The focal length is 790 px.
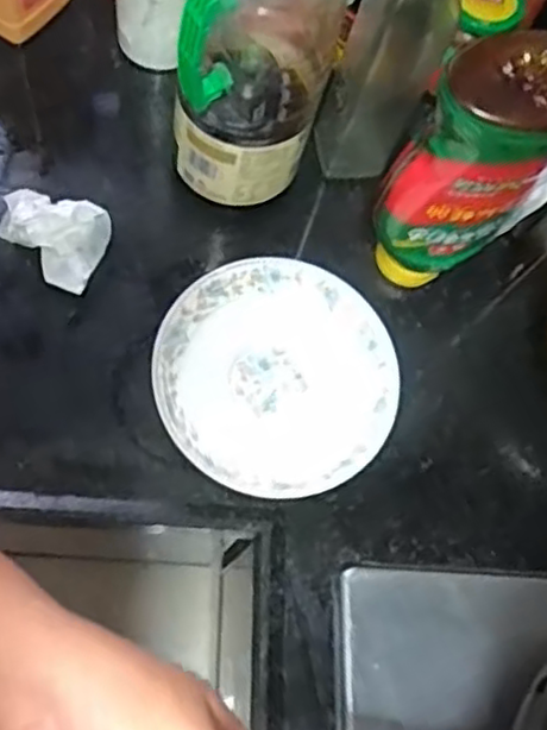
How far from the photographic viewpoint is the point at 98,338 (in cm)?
60.6

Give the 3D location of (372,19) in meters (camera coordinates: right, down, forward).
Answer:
(0.069, -0.239, 0.530)

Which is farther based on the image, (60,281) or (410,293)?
(410,293)

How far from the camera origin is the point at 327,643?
0.562m

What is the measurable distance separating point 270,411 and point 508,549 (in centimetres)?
19.1

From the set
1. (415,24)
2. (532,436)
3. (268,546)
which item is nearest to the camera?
(415,24)

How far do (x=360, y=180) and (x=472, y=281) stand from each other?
0.409 feet

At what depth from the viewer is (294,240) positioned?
0.694 metres

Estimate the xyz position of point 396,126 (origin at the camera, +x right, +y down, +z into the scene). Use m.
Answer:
(0.096, -0.186, 0.609)

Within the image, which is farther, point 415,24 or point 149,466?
point 149,466

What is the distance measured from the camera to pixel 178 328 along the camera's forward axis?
1.958ft

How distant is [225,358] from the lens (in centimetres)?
60.2

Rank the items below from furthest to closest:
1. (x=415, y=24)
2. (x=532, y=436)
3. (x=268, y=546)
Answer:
(x=532, y=436) → (x=268, y=546) → (x=415, y=24)

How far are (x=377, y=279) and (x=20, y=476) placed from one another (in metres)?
0.318

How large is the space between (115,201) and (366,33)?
24.0 centimetres

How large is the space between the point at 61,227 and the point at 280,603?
0.314 metres

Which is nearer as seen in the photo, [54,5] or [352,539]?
[352,539]

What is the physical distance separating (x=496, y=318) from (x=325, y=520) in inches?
8.66

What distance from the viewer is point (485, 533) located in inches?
23.73

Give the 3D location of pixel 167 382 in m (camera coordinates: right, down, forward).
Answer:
(-0.078, 0.012, 0.582)

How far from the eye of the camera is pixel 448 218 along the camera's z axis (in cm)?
53.4

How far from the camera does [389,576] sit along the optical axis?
0.577 m

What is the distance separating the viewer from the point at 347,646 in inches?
22.11
